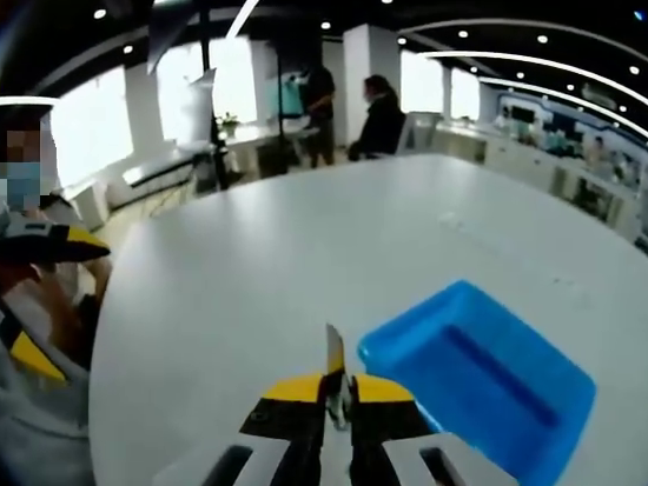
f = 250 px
A string stretched from the blue container at x=475, y=381 to the spot at pixel x=357, y=248 would measure 239 millimetres.
A string stretched from the spot at pixel x=358, y=141 to the spot at pixel x=510, y=79 would measure 4874 millimetres.
A string stretched from the spot at pixel x=527, y=364 to the spot at pixel x=167, y=255 would measure 506 millimetres.
A string stretched from the spot at pixel x=137, y=271 to the spot at pixel x=416, y=218 would measure 505 millimetres.
From the lens, the spot at pixel x=137, y=271 is about 336 millimetres away.
The distance between the camera and the blue container at x=475, y=381 comes out to 161 millimetres.
For the spot at pixel x=527, y=364 versus the spot at pixel x=358, y=141, the deeper object is the spot at pixel x=358, y=141.
